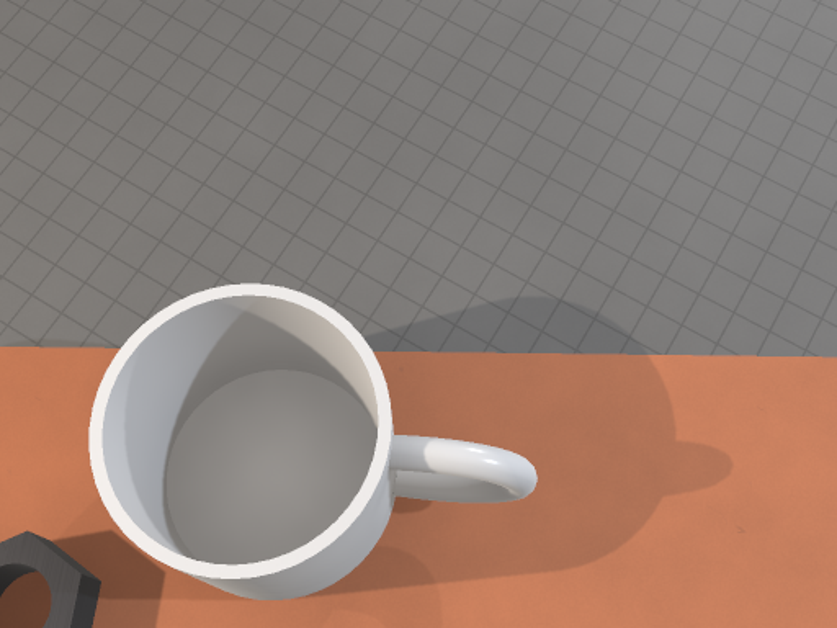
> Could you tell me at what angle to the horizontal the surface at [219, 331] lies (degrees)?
roughly 89 degrees
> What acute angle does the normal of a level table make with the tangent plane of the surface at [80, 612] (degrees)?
roughly 1 degree
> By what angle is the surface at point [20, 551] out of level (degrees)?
roughly 0 degrees
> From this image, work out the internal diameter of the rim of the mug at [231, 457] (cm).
roughly 7 cm
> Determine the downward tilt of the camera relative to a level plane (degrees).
roughly 69 degrees
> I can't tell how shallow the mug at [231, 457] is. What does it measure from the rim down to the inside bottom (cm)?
roughly 7 cm
